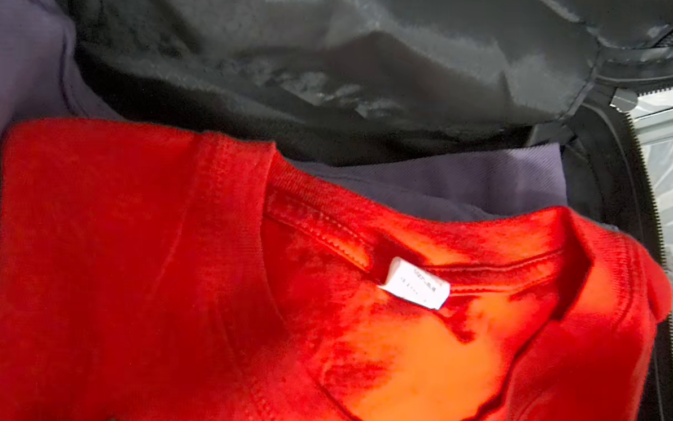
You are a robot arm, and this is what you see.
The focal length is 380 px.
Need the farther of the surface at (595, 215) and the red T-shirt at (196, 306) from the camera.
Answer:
surface at (595, 215)
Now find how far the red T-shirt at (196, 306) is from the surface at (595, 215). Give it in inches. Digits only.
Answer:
9.5
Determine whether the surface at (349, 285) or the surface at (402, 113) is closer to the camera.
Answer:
surface at (349, 285)
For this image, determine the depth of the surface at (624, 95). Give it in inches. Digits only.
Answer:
9.3
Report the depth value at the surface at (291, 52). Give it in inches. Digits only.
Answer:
5.4
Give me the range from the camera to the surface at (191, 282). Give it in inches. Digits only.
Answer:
4.1
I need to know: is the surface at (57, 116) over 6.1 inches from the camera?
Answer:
no
